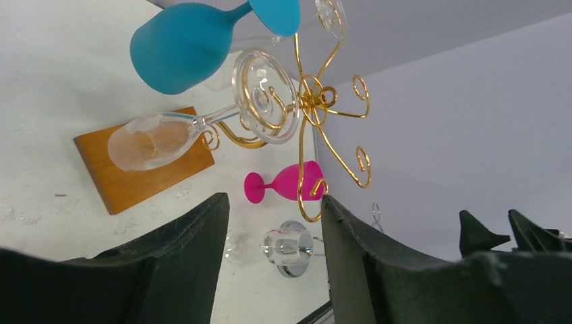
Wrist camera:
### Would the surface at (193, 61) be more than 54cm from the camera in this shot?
no

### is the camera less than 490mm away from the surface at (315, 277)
no

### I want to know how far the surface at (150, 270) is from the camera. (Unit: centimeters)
6cm

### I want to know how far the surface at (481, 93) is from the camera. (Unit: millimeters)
794mm

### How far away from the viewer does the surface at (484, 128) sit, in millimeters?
788mm

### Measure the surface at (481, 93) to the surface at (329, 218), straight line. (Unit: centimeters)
88cm

